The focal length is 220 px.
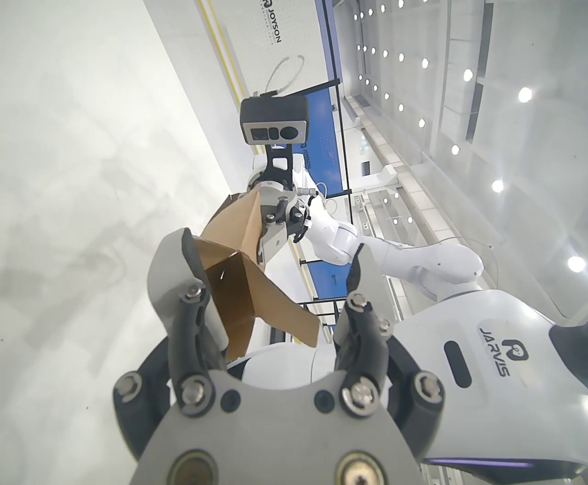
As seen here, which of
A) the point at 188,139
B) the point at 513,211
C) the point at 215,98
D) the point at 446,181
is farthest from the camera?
the point at 446,181

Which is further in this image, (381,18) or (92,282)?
(381,18)

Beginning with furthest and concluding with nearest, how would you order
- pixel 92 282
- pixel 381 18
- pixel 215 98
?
pixel 381 18
pixel 215 98
pixel 92 282

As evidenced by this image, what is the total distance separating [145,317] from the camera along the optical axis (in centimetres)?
31.9

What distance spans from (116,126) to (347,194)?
11.296 feet

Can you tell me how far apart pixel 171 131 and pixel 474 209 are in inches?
202.23

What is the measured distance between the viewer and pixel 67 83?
0.799 ft

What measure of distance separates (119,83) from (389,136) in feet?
22.70

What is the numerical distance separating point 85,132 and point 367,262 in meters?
0.36

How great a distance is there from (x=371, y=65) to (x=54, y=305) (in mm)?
7879

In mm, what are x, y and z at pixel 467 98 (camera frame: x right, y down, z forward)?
(3214, -2558, 3512)

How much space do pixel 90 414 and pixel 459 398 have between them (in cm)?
47.4

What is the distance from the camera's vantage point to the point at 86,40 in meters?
0.27

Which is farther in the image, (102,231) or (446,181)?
(446,181)

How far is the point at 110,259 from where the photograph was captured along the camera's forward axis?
0.28 metres

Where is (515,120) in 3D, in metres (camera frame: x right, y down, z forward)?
(3.376, -1.821, 2.845)

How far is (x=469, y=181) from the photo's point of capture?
394.0cm

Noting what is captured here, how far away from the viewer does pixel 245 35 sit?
223.3cm

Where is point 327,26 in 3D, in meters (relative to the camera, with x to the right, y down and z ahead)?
(0.478, -2.257, 2.122)

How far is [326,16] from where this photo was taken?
2.07 m

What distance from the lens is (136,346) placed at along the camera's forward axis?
11.67 inches

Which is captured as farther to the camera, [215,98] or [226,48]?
[226,48]

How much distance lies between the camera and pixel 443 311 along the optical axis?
15.37 inches
